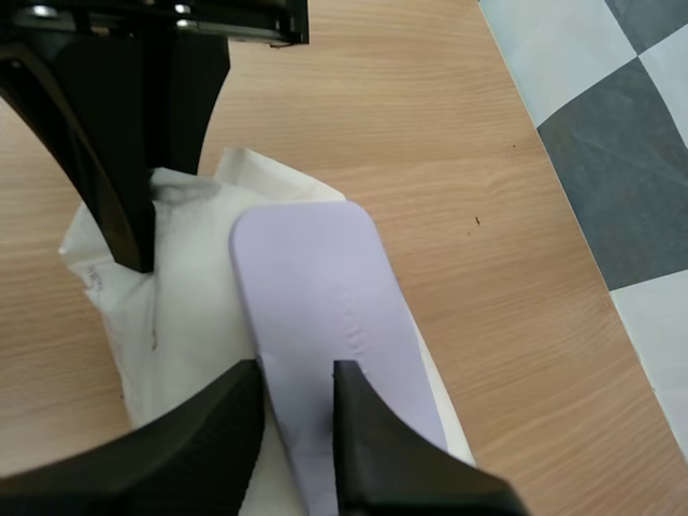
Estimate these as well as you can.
I need to know if pixel (650, 61) is closer than 20 in to the camera. True or false? Answer: true
Is the pack near (162, 324) further back in the scene than pixel (582, 254)? True or false? Answer: false
Depth-wise, which is further back, pixel (62, 313) or pixel (312, 421)? Answer: pixel (62, 313)
checking depth order, pixel (528, 214) or pixel (361, 245) nearer the camera? Answer: pixel (361, 245)
